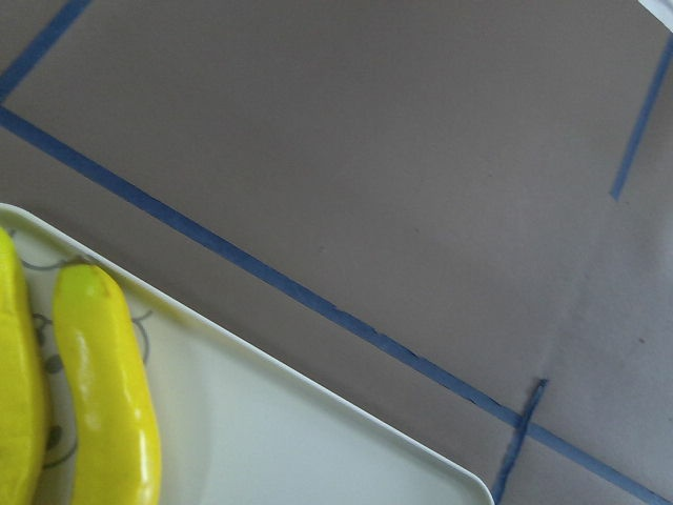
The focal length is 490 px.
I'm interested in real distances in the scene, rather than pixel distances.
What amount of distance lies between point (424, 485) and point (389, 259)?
5.91 inches

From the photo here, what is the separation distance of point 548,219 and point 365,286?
6.56 inches

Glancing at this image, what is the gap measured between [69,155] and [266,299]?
0.140 metres

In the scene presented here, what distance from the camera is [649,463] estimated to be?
1.273 ft

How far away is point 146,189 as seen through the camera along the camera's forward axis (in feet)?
0.953

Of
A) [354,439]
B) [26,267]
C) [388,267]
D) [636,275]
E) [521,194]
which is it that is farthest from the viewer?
[636,275]

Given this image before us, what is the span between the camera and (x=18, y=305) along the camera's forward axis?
0.239 meters

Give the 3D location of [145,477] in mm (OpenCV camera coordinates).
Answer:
(-94, 109, 241)

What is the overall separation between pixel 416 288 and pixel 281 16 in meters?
0.209

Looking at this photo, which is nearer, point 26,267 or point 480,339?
point 26,267

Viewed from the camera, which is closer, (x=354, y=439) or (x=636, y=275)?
(x=354, y=439)

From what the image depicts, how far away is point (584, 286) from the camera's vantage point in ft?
1.276

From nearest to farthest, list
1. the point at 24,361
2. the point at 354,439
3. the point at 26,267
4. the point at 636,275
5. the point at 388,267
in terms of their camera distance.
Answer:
1. the point at 24,361
2. the point at 26,267
3. the point at 354,439
4. the point at 388,267
5. the point at 636,275

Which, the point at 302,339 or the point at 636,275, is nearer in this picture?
the point at 302,339

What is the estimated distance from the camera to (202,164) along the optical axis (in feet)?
0.994

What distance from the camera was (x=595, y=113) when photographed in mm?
418

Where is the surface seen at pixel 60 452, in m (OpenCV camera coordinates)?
(-0.148, 0.106, 0.261)

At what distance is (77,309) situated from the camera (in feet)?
0.790

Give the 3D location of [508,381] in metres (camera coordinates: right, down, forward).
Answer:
(0.124, 0.091, 0.355)

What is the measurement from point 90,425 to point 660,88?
52.6 cm

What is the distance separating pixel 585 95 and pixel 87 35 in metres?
0.382

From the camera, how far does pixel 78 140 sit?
28.2cm

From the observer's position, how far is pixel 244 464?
28.6 cm
